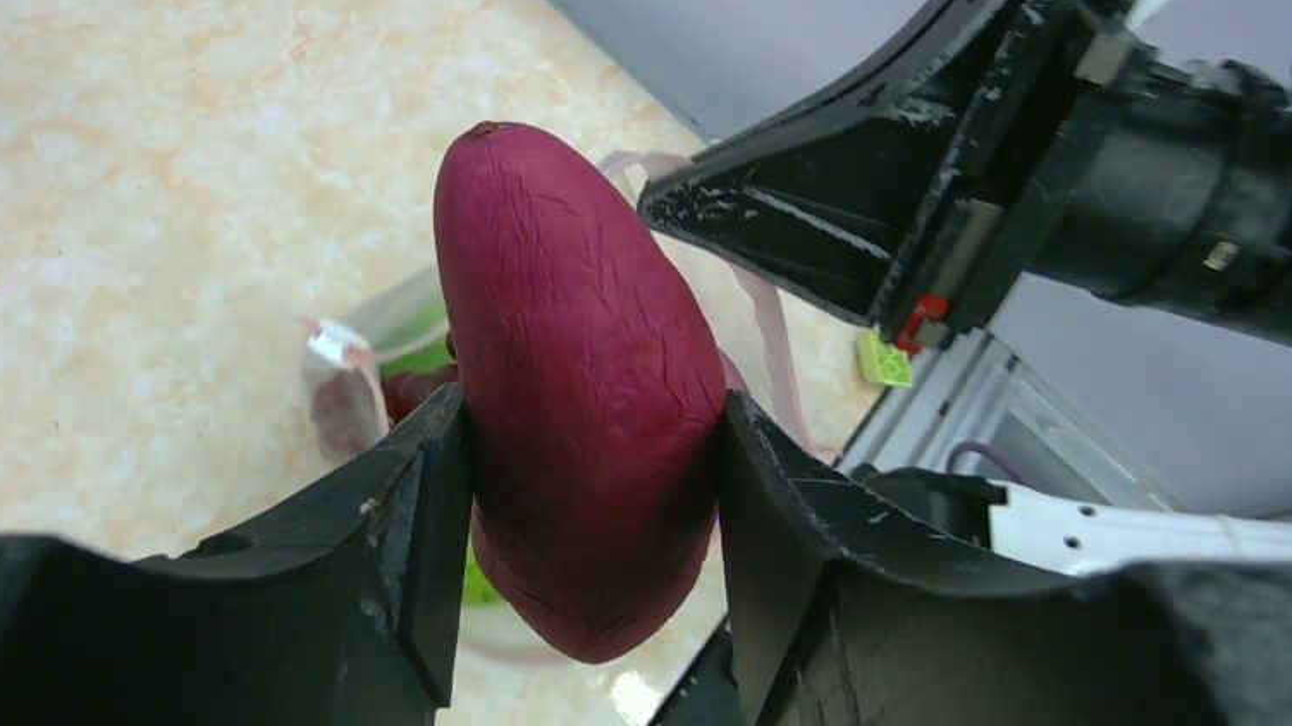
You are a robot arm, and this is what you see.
**Question:** Give the true size of the reddish sweet potato seen at (x=578, y=326) along its longest axis. Give it in millimeters.
**Answer:** 91

**Question:** Let me know whether the reddish sweet potato seen at (x=578, y=326) exceeds 60 mm in width. True or false?
**Answer:** false

**Question:** In this picture, how far from the camera is the reddish sweet potato seen at (x=578, y=326), in millimeters?
**Answer:** 114

